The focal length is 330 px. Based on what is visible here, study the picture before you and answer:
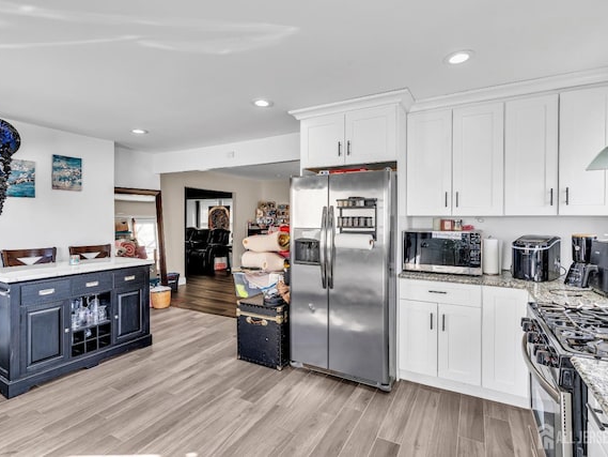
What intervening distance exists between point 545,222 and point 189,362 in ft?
11.4

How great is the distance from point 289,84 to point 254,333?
2.25m

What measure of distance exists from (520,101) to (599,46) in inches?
23.4

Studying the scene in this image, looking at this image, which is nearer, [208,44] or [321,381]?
[208,44]

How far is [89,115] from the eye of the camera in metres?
3.49

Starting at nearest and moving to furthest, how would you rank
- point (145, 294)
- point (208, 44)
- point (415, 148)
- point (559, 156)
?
point (208, 44), point (559, 156), point (415, 148), point (145, 294)

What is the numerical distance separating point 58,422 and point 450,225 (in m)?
3.44

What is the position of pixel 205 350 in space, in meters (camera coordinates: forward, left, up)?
(3.52, 1.04, -1.29)

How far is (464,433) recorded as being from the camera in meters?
2.13

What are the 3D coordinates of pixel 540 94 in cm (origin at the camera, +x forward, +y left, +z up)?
(253, -182, 103)

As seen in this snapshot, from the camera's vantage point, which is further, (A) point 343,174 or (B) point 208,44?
(A) point 343,174

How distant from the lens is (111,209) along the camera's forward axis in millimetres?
4713

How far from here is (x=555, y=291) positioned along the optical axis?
210 centimetres

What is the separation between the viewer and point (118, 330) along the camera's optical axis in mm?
3315

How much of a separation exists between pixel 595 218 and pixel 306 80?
2.55m

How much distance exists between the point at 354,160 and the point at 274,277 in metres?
1.39

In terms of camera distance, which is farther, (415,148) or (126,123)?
(126,123)

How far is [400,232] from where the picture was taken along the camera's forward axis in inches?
115

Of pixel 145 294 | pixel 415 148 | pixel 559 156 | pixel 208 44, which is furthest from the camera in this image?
pixel 145 294

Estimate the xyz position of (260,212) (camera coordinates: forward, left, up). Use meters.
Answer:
(9.17, 1.20, 0.44)

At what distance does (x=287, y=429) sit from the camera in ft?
7.24

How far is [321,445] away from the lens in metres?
2.05

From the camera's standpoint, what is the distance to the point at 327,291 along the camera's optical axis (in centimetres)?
288
